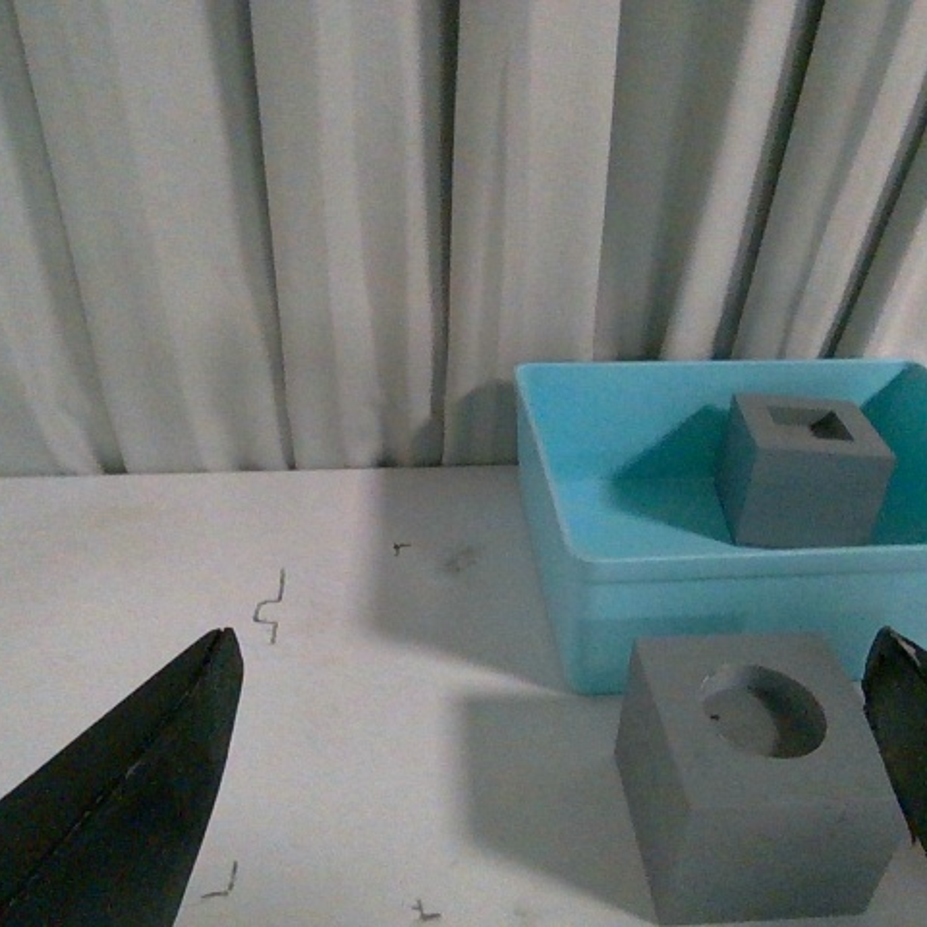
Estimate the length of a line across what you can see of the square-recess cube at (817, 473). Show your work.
Real size ≈ 12.0 cm
Edges: (717, 468), (889, 477)
Size in pixels = √((889 − 717)² + (477 − 468)²) = 172 px
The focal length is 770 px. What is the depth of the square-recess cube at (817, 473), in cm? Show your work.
Distance from the camera = focal length × real size / size in pixels = 770 × 12.0 / 172 = 53.7 cm
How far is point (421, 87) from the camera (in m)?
0.479
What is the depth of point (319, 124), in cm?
47.5
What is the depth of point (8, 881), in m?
0.060
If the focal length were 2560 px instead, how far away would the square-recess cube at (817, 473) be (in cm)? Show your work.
Distance from the camera = focal length × real size / size in pixels = 2560 × 12.0 / 172 = 178.6 cm
